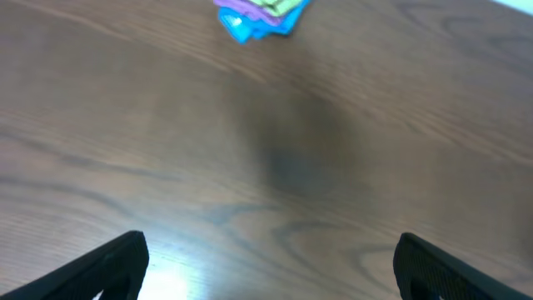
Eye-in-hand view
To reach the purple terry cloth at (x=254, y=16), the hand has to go left.
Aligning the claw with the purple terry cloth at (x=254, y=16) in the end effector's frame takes 0.8 in left and 3.0 in up.
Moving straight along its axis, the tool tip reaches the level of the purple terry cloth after 15.1 in.
